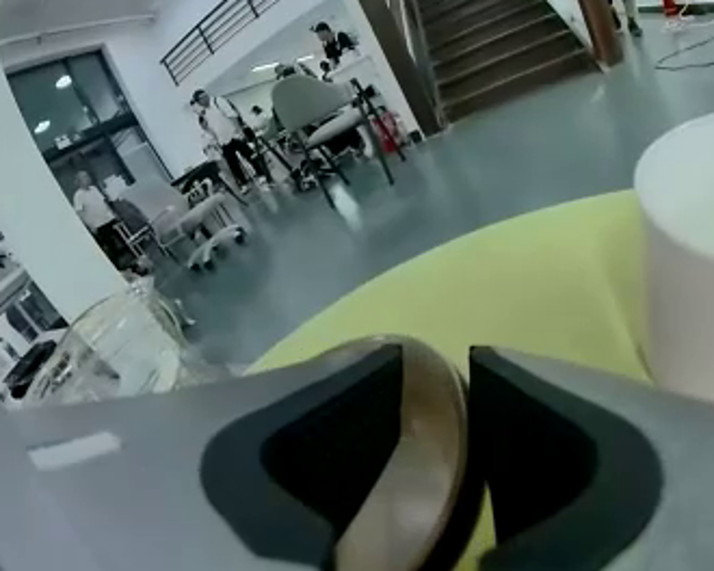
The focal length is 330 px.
Question: how far away is pixel x=373, y=61 from the camera in this shot
1. 13 ft
2. 3 ft
3. 6 ft
Answer: 3.

Question: the depth at pixel x=141, y=202?
1. 33 ft
2. 7 ft
3. 16 ft
4. 70 ft
Answer: 2.

Question: whether pixel x=606, y=182 is farther from the viewer than pixel x=548, y=262
1. No
2. Yes
Answer: 2.

Question: Report the point-to-point distance between pixel x=451, y=154 and pixel x=431, y=22.
1. 11 ft
2. 6 ft
Answer: 2.

Question: Where along the depth axis is pixel x=431, y=22, counting from the camera?
1. 8 ft
2. 28 ft
3. 15 ft
4. 55 ft
Answer: 1.

Question: Depth of pixel x=580, y=59 from the viewer?
1. 2 ft
2. 1 ft
3. 3 ft
4. 5 ft
Answer: 4.

